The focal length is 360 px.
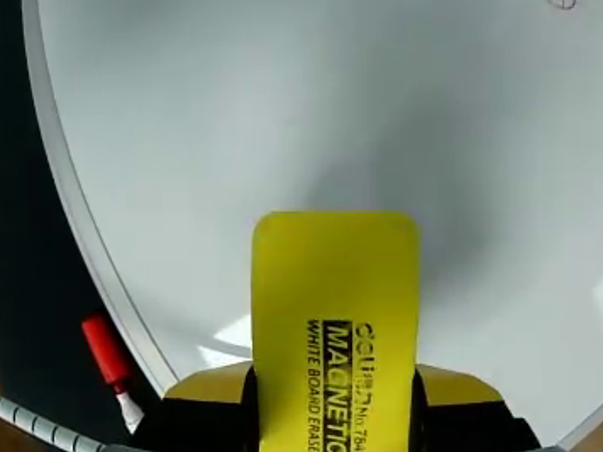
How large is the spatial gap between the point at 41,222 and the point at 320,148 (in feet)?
0.59

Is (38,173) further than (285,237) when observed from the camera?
Yes

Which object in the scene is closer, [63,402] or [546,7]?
[546,7]

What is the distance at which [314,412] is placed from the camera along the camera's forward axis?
9.0 centimetres

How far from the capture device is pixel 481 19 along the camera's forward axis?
16.3 centimetres

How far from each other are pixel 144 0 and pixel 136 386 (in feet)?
0.76

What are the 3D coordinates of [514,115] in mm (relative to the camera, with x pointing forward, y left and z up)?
(161, -114, 59)

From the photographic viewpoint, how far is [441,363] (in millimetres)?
164

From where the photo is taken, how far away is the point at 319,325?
0.09 m

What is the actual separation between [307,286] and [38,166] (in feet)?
0.66

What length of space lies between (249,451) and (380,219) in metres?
0.07

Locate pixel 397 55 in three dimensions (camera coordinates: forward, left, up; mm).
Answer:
(166, -48, 89)

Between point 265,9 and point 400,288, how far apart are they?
0.538 feet

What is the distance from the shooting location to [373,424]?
0.09 meters

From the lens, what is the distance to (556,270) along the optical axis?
0.522 ft

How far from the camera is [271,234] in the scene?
0.324ft

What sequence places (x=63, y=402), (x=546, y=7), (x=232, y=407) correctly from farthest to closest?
(x=63, y=402) > (x=546, y=7) > (x=232, y=407)

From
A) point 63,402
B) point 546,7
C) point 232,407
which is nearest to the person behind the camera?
point 232,407

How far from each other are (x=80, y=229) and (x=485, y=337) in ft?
0.75

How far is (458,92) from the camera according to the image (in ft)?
0.54

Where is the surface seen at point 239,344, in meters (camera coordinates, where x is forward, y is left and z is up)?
(0.170, 0.032, -0.059)

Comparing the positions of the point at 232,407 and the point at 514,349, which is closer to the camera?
the point at 232,407

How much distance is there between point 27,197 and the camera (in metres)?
0.18
